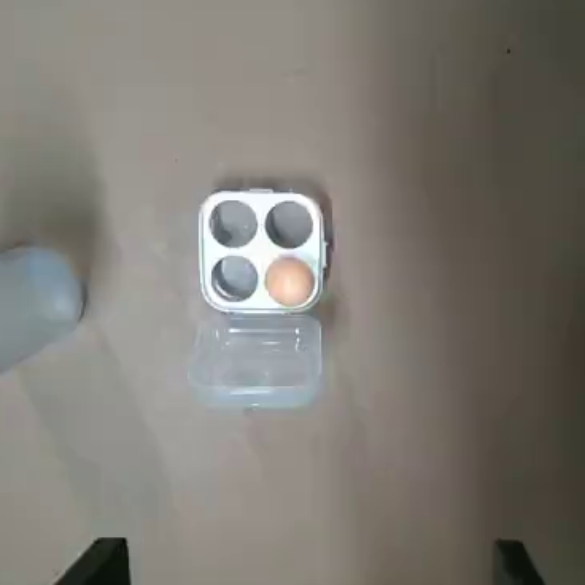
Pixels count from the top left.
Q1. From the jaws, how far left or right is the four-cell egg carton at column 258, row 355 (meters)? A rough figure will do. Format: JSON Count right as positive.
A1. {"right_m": -0.07}

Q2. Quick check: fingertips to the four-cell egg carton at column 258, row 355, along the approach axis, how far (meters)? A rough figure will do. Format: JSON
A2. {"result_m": 0.36}

